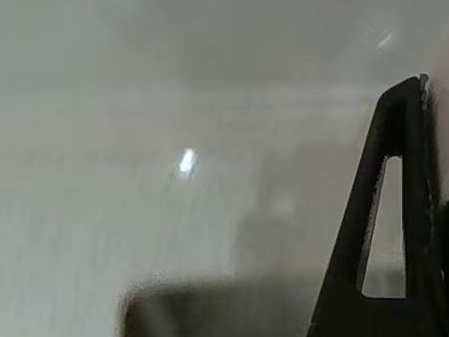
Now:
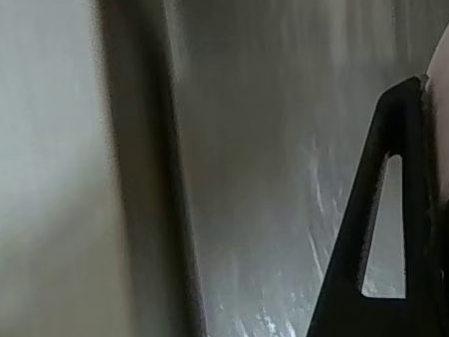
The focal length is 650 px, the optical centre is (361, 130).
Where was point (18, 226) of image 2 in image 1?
out of view
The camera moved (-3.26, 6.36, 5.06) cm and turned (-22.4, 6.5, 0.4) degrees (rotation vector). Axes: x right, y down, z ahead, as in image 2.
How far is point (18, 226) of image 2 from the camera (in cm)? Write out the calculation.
Same point in image 1: out of view, so can't triangulate
Depth by eye: about 28.2 cm
